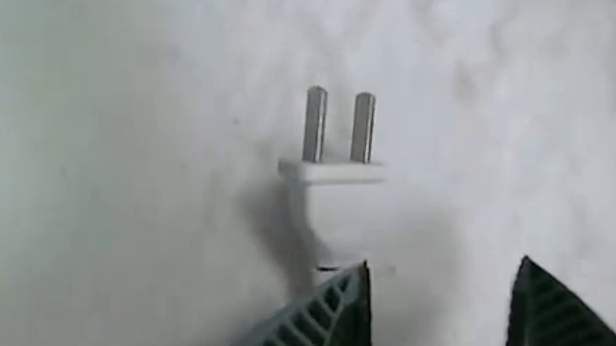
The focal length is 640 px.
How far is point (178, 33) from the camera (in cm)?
14.2
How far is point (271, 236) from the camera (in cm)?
13.4
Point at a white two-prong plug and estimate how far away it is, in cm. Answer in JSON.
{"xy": [337, 199], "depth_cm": 12.4}
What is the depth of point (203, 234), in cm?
13.4
